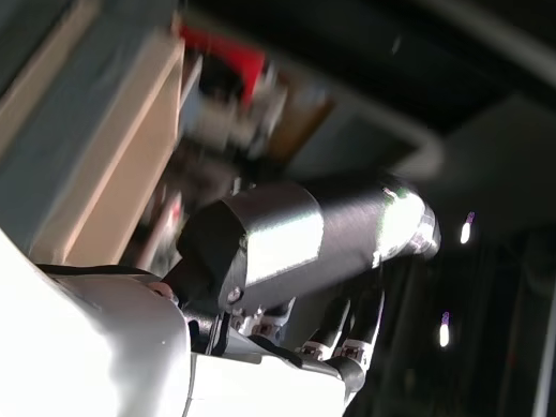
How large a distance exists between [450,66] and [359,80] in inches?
27.95

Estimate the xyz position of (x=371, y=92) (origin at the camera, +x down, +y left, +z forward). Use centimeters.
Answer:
(-94.6, -76.3, 344.6)

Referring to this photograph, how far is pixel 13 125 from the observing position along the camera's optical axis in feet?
1.028

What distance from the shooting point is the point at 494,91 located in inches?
118.45

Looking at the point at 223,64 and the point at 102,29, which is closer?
the point at 102,29

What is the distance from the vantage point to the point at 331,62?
332.3 centimetres

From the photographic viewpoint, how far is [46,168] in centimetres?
31.0

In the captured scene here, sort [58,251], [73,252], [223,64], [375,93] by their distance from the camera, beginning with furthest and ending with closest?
1. [375,93]
2. [223,64]
3. [73,252]
4. [58,251]

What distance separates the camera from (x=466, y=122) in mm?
3289

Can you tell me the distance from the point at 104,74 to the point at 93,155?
7.1 centimetres

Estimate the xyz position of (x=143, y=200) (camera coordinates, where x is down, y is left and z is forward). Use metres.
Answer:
(-0.009, 0.161, 0.512)

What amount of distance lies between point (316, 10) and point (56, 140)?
295.9 centimetres

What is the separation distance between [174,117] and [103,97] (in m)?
0.141

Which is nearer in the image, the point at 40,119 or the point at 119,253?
the point at 40,119

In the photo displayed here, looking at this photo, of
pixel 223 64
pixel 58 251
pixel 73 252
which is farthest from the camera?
pixel 223 64

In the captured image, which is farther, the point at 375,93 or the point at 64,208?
the point at 375,93

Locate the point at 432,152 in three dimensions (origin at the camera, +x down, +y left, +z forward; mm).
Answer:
(-493, -1366, 3699)

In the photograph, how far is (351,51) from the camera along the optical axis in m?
3.159

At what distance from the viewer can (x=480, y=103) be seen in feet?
10.345

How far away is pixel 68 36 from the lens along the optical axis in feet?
1.134

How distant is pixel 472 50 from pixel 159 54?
583 millimetres

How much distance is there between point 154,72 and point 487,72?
614 millimetres

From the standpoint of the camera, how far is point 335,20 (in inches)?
116.39
